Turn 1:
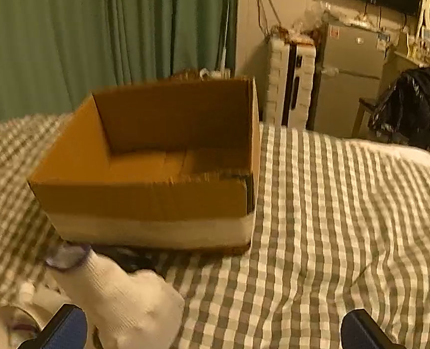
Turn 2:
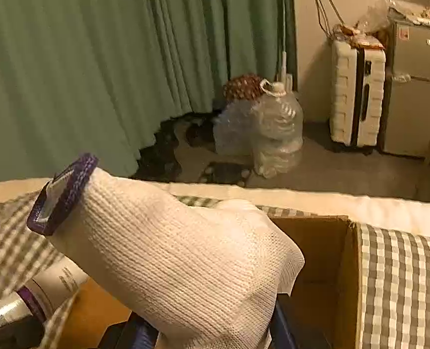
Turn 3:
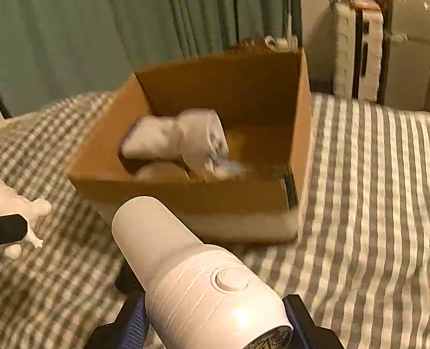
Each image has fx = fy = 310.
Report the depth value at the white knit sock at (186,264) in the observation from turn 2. 8.2 cm
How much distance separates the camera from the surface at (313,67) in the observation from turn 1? 144.3 cm
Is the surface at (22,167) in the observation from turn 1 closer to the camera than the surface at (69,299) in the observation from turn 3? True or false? false
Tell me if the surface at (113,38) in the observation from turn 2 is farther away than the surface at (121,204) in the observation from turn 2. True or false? true
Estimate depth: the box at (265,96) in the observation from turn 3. 31.6 cm
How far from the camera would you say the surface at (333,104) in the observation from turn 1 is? 154.6 cm
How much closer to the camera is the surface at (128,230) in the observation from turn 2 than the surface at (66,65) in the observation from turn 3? 98.5 cm
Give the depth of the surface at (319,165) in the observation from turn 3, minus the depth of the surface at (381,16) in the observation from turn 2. -93.3 cm
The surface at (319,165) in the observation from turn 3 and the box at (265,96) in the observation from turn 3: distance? 9.2 cm
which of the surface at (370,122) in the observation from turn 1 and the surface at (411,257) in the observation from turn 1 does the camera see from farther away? the surface at (370,122) in the observation from turn 1
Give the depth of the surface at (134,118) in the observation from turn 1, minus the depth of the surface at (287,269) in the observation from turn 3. 12.2 cm
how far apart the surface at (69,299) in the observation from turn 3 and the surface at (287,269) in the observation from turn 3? 20.3 cm
